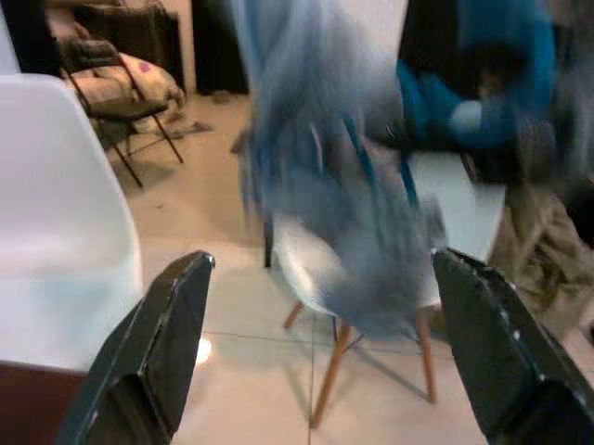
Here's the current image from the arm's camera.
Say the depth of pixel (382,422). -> 902 mm
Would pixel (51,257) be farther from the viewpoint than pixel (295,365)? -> No
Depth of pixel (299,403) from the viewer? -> 922 mm
